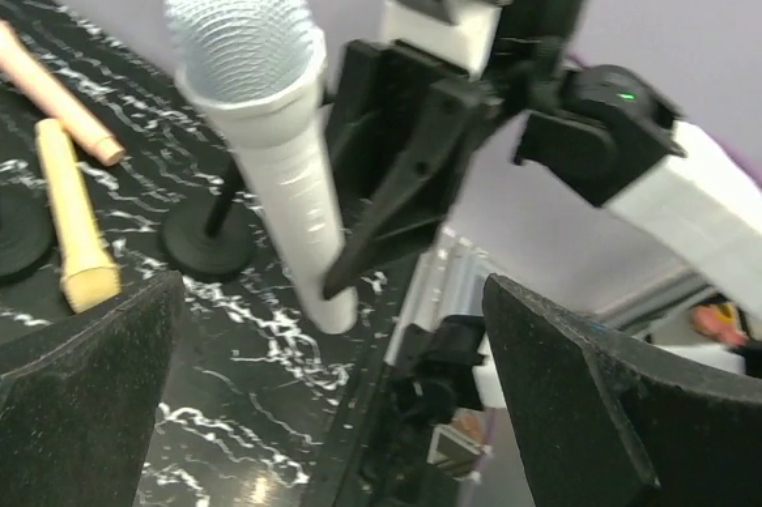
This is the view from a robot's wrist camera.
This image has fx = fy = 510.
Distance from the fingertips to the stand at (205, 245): 44 centimetres.
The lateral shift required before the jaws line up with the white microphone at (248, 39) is 3 centimetres left.
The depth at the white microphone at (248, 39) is 16 centimetres.
